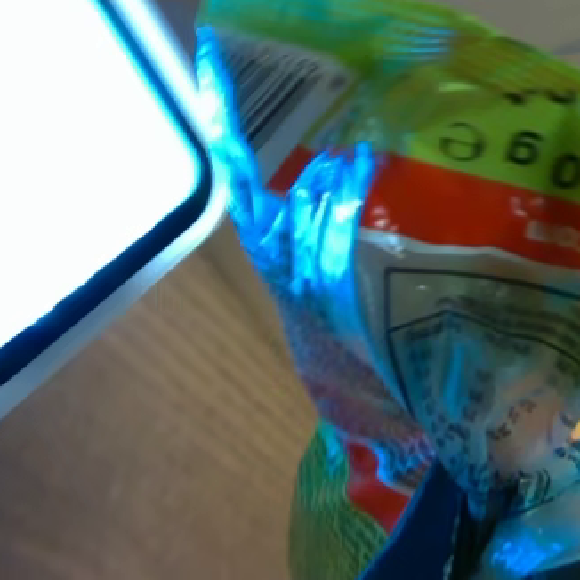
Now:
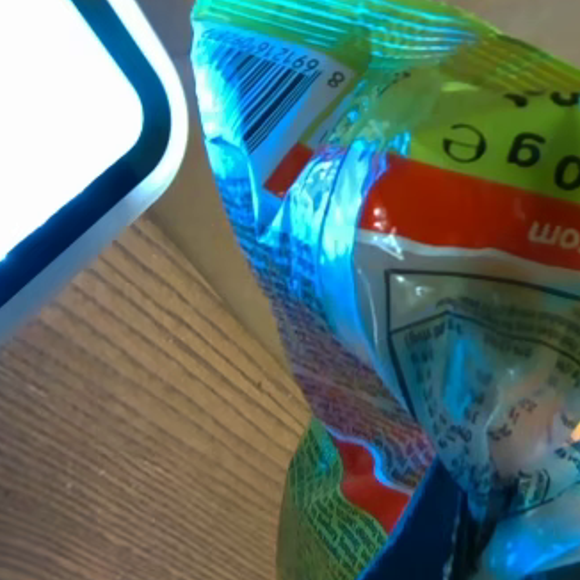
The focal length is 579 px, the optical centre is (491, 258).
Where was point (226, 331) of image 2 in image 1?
[262, 361]
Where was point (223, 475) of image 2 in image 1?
[250, 495]
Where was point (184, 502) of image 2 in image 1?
[213, 517]
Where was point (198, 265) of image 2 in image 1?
[240, 299]
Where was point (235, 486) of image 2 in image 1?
[261, 507]
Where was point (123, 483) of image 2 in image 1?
[161, 494]
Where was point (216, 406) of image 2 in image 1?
[248, 430]
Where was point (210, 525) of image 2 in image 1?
[236, 542]
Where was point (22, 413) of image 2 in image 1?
[81, 424]
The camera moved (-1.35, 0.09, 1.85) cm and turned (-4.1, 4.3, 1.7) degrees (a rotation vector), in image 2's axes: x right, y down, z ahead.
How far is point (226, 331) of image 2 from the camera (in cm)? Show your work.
In image 1: (262, 361)
Lens distortion: small
With the camera's turn undone = (262, 361) rotated by (4.1, -4.3, -1.7) degrees = (216, 329)
Parallax in x = 216 - 226 = -10 px
Pixels from centre = 216 - 491 = -275 px
Depth = (focal length * move right - pixels from centre * move ahead) / parallax = (579 * (-1.35) - (-275) * 1.85) / (-10) = (-781.65 - (-508.75)) / (-10) = -272.9 / (-10) = 27.3 cm
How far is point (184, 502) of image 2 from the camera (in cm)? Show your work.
In image 1: (213, 517)
Lens distortion: small
With the camera's turn undone = (213, 517) rotated by (4.1, -4.3, -1.7) degrees = (174, 486)
Parallax in y = 486 - 502 = -16 px
Pixels from centre = 486 - 258 = 228 px
Depth = (focal length * move down - pixels from centre * move ahead) / parallax = (579 * 0.09 - 228 * 1.85) / (-16) = (52.11 - 421.8) / (-16) = -369.69 / (-16) = 23.1 cm
